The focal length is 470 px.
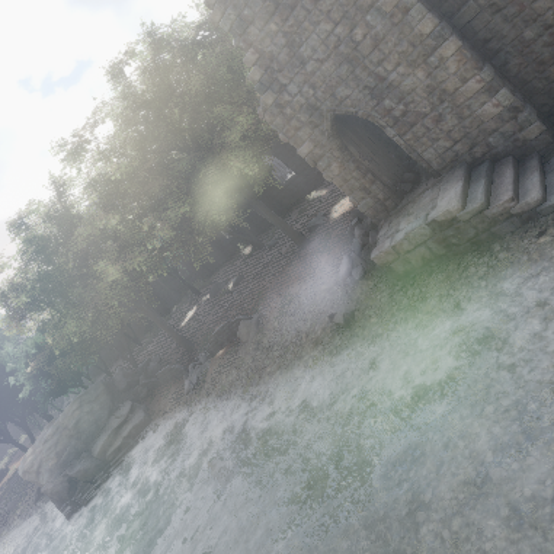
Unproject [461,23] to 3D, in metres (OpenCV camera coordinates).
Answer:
(5.20, -7.17, 12.56)

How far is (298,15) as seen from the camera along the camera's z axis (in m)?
13.0

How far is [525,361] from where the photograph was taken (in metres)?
10.3

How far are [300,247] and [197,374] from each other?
27.3ft

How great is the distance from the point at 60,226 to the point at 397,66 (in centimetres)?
1833

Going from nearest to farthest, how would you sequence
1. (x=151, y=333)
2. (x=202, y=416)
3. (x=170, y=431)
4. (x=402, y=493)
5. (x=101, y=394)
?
(x=402, y=493) < (x=202, y=416) < (x=170, y=431) < (x=101, y=394) < (x=151, y=333)

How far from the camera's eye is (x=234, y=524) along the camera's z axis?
49.6ft

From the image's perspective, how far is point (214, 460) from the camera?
17.3m

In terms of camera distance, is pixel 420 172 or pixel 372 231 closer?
pixel 420 172

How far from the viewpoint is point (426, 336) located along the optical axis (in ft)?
42.6

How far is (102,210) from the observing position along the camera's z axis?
20481mm

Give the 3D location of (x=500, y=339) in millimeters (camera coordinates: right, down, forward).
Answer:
(5124, 1361, 11050)

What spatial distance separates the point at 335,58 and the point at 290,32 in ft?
5.22

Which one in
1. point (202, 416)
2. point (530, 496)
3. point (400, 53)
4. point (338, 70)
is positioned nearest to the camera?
point (530, 496)

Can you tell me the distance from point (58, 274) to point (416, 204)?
57.8 ft

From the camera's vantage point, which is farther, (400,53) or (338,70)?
(338,70)

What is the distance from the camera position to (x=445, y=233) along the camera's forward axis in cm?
1338

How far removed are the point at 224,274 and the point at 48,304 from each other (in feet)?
46.4

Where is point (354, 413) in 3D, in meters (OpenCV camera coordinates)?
(2.14, 3.73, 13.60)

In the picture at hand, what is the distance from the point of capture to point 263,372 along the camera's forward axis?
19059 mm

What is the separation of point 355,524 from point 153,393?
1940cm

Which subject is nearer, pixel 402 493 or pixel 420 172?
pixel 402 493

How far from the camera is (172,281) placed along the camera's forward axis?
47621mm
